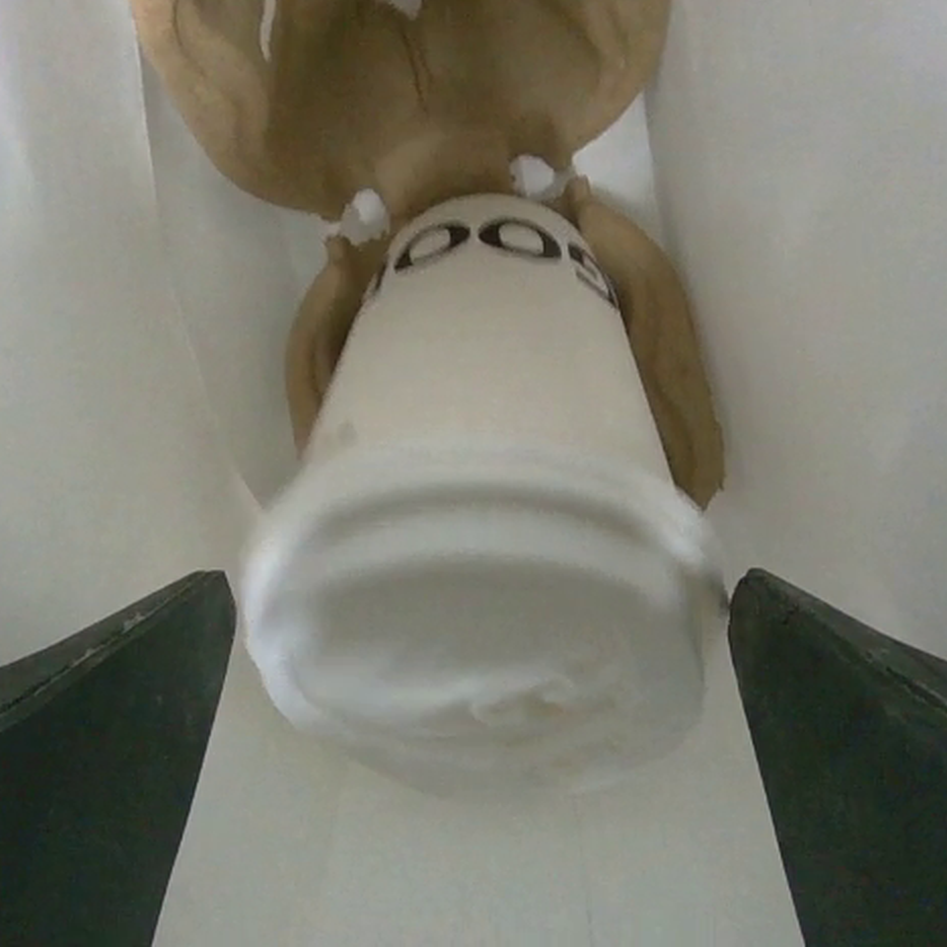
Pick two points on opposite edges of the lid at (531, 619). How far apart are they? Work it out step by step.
Actual span ≈ 7.5 cm
Edge pixels: (246, 619), (718, 619)
Span in the image = 718 − 246 = 472 px
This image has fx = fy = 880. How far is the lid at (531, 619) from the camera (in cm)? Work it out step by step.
Depth = focal length × actual span ÷ span in the image = 880 × 7.5 ÷ 472 = 14.0 cm
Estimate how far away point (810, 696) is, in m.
0.111
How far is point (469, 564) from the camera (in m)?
0.130
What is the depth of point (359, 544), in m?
0.130
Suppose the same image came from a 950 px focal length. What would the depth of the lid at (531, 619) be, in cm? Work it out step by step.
Depth = focal length × actual span ÷ span in the image = 950 × 7.5 ÷ 472 = 15.1 cm
